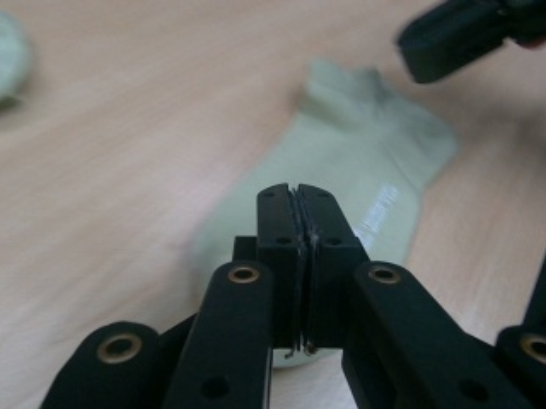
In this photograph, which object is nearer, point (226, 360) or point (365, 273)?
point (226, 360)

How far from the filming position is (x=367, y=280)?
7.1cm

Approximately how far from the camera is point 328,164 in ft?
0.637

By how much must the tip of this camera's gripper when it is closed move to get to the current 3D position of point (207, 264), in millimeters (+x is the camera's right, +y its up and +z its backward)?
(-31, -16, -31)

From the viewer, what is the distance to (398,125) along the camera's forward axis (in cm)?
22.9

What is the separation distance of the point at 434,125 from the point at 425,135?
1.6 cm

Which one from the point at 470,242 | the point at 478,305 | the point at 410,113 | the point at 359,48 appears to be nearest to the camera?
the point at 478,305

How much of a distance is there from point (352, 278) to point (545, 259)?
0.202 metres

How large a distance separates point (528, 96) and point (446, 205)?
16.5cm

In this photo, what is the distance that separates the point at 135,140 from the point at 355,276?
0.139 m

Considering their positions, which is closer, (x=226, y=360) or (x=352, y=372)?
(x=226, y=360)

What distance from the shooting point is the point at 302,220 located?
93 millimetres

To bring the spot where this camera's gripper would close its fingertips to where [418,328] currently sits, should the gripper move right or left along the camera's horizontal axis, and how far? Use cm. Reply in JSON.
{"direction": "right", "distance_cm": 1.8}

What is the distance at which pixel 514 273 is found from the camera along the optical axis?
178 mm

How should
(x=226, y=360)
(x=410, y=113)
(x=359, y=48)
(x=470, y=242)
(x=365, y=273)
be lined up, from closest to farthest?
(x=226, y=360) < (x=365, y=273) < (x=470, y=242) < (x=410, y=113) < (x=359, y=48)

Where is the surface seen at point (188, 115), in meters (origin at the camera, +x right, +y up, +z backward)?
(-0.045, 0.047, -0.194)

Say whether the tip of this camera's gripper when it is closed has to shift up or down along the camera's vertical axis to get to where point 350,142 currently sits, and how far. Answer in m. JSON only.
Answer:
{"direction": "up", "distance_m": 0.042}

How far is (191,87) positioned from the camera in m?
0.208

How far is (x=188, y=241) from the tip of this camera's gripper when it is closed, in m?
0.053

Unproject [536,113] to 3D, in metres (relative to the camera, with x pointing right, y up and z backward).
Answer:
(0.192, 0.067, -0.277)

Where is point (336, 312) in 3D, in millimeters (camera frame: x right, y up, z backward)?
(14, -23, -80)

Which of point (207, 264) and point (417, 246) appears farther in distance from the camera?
point (417, 246)

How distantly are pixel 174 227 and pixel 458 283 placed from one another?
12.6cm

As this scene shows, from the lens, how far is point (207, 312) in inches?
2.44

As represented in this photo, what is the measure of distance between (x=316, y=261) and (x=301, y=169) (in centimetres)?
11.3

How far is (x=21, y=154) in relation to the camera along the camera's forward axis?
0.156 meters

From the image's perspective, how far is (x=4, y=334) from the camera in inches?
4.48
